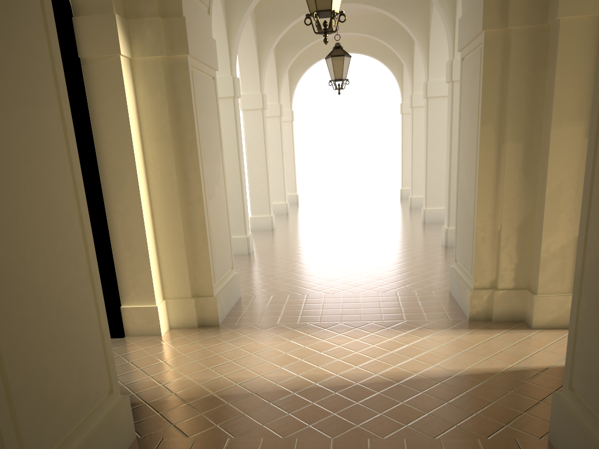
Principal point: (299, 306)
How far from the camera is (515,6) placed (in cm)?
579

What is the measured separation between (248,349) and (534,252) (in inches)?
152

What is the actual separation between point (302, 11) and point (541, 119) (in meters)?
10.4

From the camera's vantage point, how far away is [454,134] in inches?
441

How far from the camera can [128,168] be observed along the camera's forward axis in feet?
21.4

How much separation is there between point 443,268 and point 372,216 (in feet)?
26.6

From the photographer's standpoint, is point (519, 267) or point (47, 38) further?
point (519, 267)

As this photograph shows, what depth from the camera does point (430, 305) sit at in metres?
7.74

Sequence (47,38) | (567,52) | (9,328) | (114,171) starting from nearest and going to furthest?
(9,328)
(47,38)
(567,52)
(114,171)

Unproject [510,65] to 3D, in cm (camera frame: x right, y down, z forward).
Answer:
(248, -283, 602)

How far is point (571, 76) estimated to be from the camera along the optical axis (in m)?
5.72

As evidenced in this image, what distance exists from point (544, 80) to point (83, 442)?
620 centimetres

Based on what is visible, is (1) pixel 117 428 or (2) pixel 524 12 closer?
(1) pixel 117 428

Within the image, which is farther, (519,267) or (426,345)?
(519,267)

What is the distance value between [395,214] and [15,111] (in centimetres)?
1564

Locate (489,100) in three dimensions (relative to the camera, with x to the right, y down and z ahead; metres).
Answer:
(2.32, -2.50, 6.23)

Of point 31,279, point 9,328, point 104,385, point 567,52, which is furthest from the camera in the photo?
point 567,52

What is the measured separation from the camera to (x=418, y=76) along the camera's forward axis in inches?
701

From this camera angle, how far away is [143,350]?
6613mm

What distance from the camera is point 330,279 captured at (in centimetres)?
959

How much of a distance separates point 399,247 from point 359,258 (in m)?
1.47

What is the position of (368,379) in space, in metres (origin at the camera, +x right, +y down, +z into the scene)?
(0.73, 0.77, 5.42)

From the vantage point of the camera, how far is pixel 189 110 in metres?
6.61
